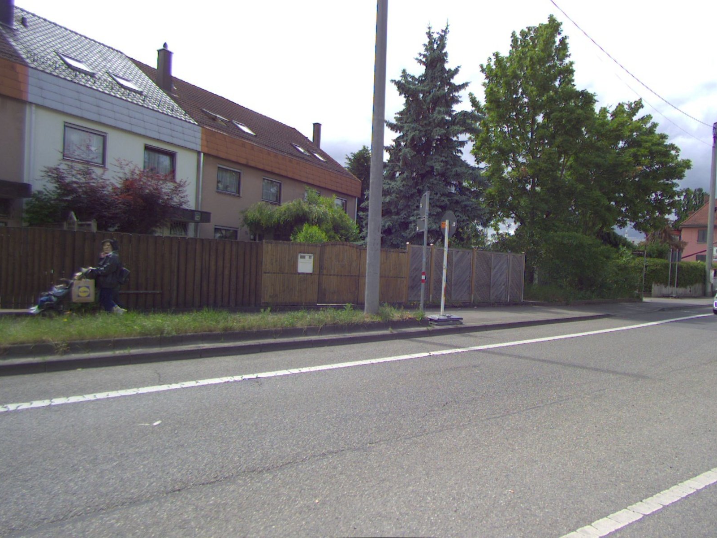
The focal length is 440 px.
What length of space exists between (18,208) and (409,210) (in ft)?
41.3

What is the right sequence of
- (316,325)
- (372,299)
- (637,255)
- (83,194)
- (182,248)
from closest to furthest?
(316,325) < (372,299) < (182,248) < (83,194) < (637,255)

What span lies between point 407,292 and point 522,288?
6553 mm

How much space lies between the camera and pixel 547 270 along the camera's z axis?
1889cm

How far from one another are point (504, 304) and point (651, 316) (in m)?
4.99

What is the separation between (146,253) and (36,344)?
4.07 metres

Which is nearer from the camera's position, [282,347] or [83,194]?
[282,347]

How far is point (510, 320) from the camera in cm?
1198

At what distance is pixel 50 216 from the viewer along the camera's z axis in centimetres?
1451

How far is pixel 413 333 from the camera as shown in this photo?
9.83m

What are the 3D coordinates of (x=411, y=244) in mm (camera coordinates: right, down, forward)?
(1725, -751, 14146)

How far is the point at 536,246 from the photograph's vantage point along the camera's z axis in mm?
18000

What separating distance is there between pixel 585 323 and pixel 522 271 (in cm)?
716

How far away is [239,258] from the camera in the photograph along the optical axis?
11471 millimetres

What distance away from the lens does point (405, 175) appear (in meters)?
16.7

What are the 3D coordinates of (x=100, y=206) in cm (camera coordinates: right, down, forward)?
(-813, -189, 1456)

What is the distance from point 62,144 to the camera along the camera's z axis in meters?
15.8

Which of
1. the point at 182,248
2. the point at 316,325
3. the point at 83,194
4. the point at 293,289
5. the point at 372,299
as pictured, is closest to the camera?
the point at 316,325

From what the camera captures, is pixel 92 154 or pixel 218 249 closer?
pixel 218 249

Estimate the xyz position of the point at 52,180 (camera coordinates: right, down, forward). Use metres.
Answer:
(-10.00, -2.80, 15.20)

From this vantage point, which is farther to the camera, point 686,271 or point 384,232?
point 686,271

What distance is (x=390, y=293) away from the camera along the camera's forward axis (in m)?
13.8

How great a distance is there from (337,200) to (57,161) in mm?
15858
